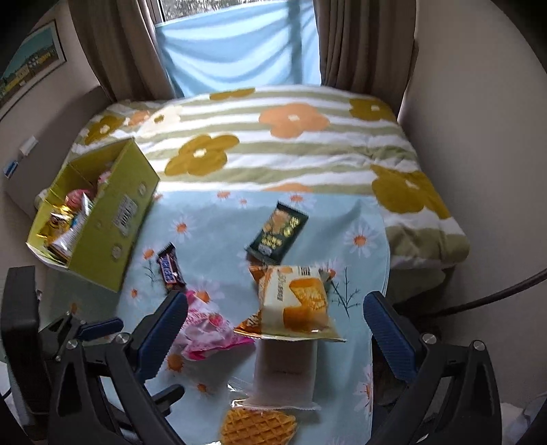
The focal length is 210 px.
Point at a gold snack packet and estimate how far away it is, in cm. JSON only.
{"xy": [293, 300], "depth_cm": 19.0}
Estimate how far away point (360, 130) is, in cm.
70.1
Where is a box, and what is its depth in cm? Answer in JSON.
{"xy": [99, 258], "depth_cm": 22.9}
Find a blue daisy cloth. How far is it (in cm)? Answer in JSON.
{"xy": [209, 227], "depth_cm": 32.4}
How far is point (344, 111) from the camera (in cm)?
77.9
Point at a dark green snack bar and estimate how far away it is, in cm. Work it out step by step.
Location: (278, 233)
Opposite edges: (263, 225), (292, 243)
Size in pixels = √((292 - 263)² + (243 - 225)²) = 34 px
Actual size ≈ 4.9 cm
Depth = focal length × actual size / size in pixels = 210 × 4.9 / 34 = 30.3 cm
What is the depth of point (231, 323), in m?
0.24
